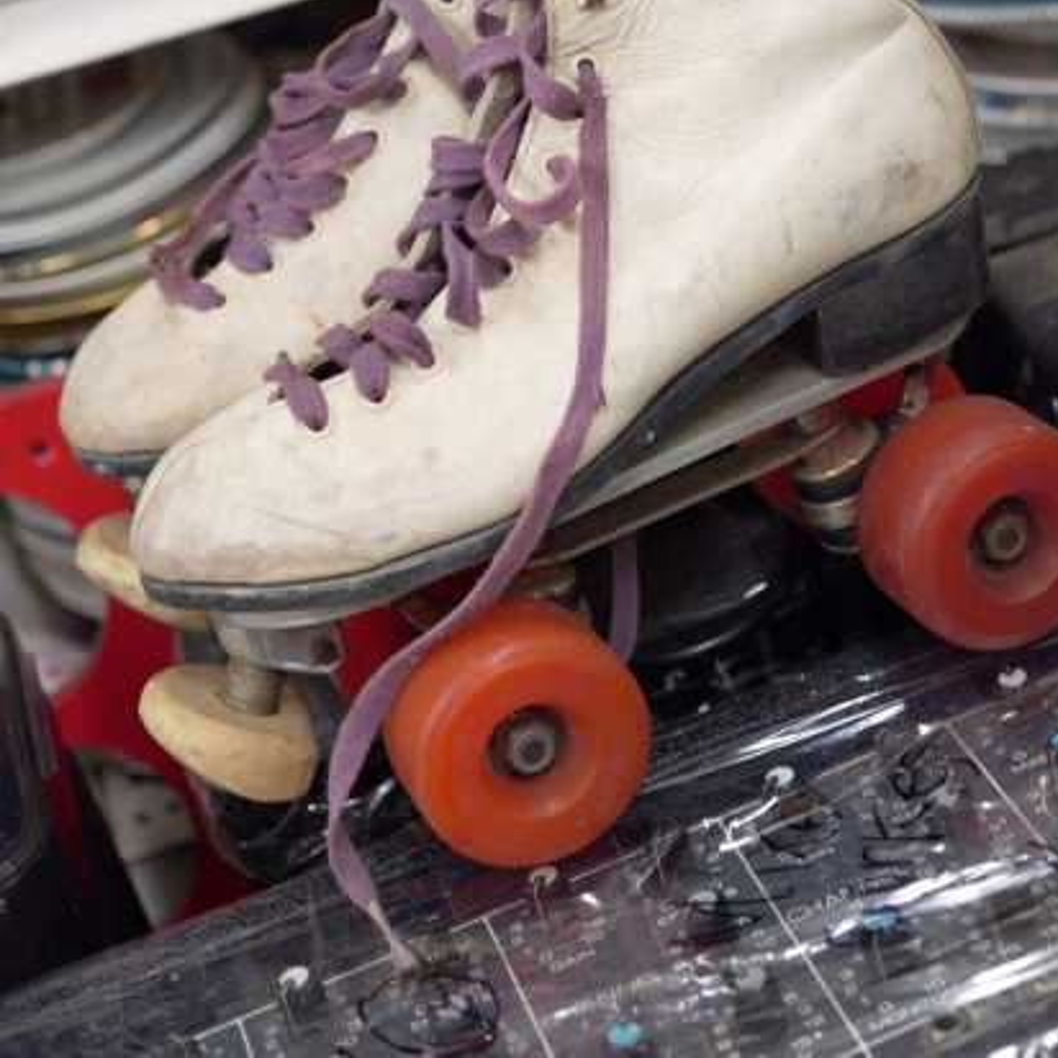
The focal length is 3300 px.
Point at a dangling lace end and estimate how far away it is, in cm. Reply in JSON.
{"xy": [527, 520], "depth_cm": 85.7}
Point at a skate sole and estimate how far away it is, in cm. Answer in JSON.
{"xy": [676, 430], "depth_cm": 89.6}
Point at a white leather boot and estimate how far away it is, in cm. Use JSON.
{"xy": [612, 173], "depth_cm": 87.8}
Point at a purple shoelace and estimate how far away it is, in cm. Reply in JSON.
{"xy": [463, 273], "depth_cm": 87.8}
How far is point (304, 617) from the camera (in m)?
0.871
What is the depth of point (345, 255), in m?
0.947
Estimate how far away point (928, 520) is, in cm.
89.0
